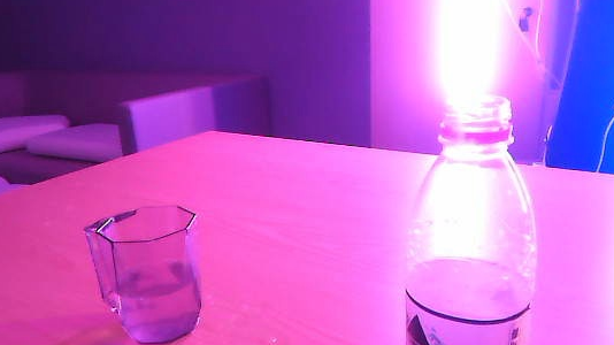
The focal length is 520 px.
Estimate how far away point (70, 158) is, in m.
2.49
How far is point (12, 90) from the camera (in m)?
3.12
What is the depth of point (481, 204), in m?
0.24
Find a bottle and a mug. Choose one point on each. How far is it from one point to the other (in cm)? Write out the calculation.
Bottle: at (469, 294), depth ≈ 25.0 cm
Mug: at (151, 271), depth ≈ 42.4 cm
Gap in the image plane ≈ 20.6 cm
Depth gap = 42.4 - 25.0 = 17.4 cm
Total distance = sqrt(gap in the image plane^2 + depth gap^2) = sqrt(20.6^2 + 17.4^2) = 27.0 cm
